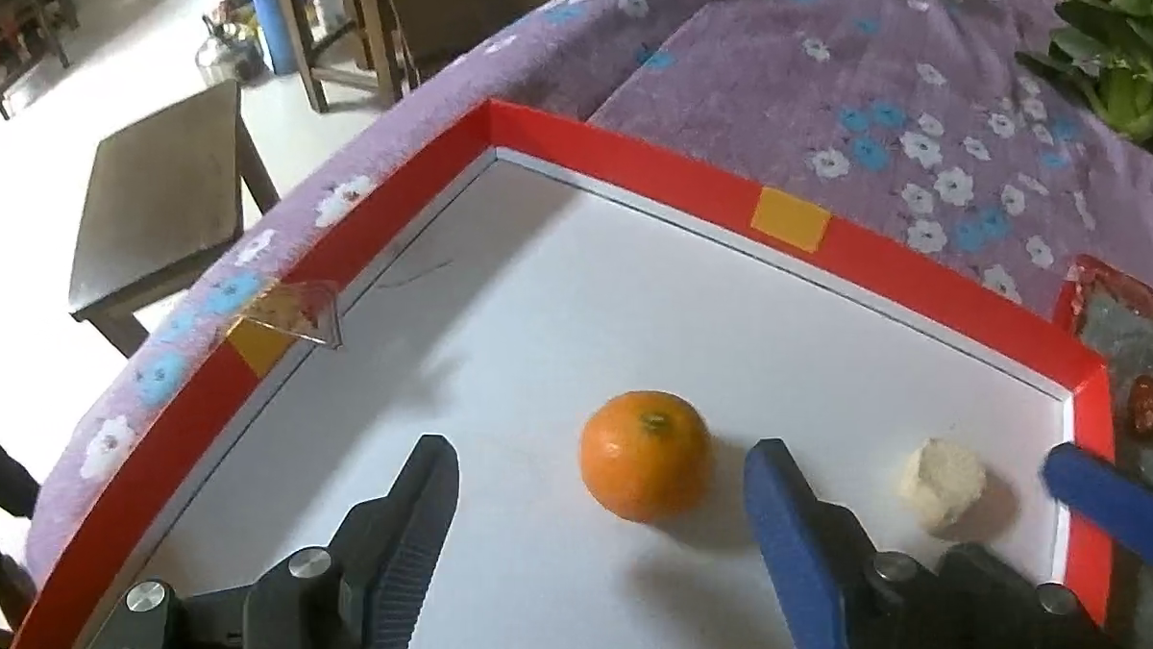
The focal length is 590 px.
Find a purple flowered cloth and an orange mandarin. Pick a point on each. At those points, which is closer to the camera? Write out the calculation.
Purple flowered cloth: at (895, 87), depth ≈ 29.3 cm
Orange mandarin: at (646, 454), depth ≈ 13.1 cm
Comparison: 13.1 < 29.3
Answer: orange mandarin
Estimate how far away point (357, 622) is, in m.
0.067
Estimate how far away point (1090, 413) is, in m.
0.155
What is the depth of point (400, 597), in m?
0.079
